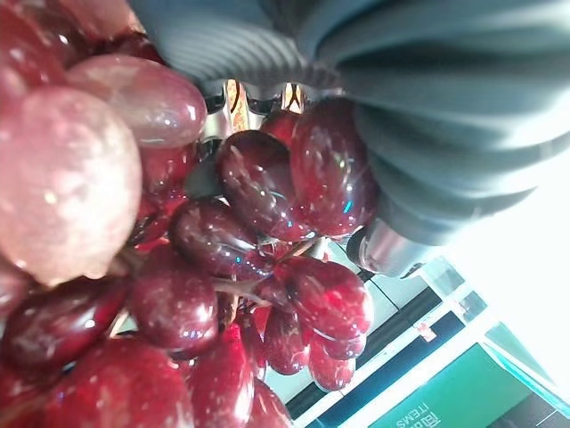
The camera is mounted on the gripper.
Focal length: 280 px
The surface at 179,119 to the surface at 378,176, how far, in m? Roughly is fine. 0.06 m
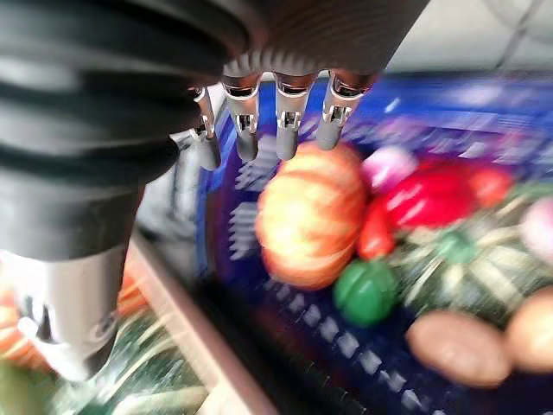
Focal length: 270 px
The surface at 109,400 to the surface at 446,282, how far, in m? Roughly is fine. 0.39 m
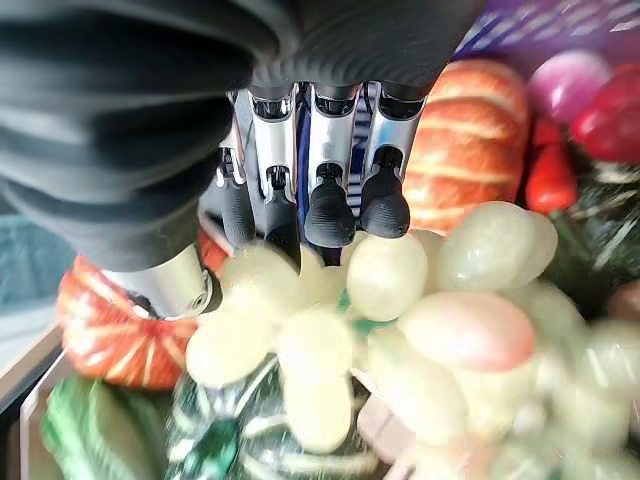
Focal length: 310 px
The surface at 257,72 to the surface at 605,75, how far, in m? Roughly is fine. 0.35 m
